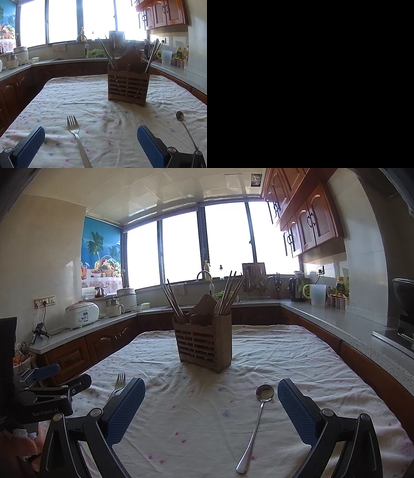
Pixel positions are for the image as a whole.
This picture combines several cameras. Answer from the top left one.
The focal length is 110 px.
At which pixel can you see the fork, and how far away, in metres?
(81,145), 0.206 metres

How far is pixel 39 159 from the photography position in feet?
0.511

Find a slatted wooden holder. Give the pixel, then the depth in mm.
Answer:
(127, 88), 382 mm

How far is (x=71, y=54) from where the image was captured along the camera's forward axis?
180.3 centimetres

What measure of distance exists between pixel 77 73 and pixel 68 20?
3.937 ft

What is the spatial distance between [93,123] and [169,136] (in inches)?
8.18

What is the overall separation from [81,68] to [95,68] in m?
0.178

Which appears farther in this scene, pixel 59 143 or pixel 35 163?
pixel 59 143

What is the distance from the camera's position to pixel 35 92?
4.524 feet

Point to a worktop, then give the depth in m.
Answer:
(62, 91), 0.497 m

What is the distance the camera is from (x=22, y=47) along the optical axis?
1368 mm

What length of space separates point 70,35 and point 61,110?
6.300 ft

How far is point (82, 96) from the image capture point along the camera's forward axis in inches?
17.66

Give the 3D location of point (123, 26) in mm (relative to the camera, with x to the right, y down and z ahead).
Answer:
(406, -1093, 1937)

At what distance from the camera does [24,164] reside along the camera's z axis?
0.166 feet

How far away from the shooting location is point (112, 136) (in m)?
0.239

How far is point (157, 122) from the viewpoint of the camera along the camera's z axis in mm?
285

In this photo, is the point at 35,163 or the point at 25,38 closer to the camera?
the point at 35,163

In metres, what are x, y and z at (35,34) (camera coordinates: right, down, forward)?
(-1.323, -1.033, 1.781)

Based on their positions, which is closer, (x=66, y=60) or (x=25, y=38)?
(x=66, y=60)
